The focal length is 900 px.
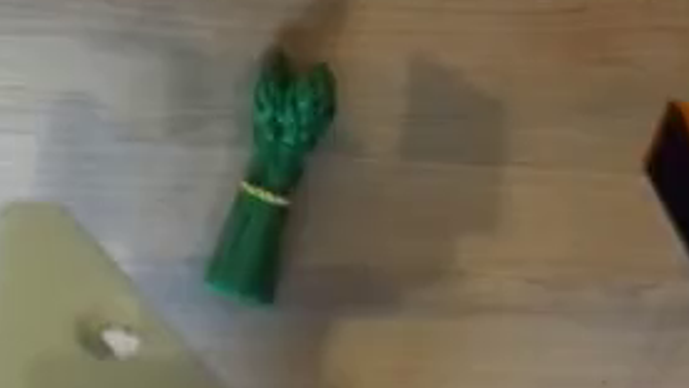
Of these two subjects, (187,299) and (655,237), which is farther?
(655,237)

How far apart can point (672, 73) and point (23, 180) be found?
11.12 inches

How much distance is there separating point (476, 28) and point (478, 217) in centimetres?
8.0

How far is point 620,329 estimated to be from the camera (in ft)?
1.370

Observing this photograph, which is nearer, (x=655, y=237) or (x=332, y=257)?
(x=332, y=257)

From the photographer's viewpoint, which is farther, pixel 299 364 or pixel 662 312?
pixel 662 312

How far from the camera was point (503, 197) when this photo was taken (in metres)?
0.399

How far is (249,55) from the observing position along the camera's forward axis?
36.7cm

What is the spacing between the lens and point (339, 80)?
37.8cm

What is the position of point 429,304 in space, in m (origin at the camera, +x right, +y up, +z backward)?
(0.034, -0.046, -0.394)

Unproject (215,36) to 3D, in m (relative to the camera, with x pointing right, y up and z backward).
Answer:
(-0.053, 0.064, -0.363)

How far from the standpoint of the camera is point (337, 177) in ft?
1.248

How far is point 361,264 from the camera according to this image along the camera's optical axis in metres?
0.386

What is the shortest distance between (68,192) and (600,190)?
228 millimetres

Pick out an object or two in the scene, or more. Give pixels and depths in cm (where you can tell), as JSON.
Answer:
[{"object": "bare white holder", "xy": [70, 369]}, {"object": "dark green vegetable", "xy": [272, 177], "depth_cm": 35.2}]

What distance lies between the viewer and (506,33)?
396 millimetres

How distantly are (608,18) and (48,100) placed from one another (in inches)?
9.51

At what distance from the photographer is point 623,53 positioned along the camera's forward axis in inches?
16.15
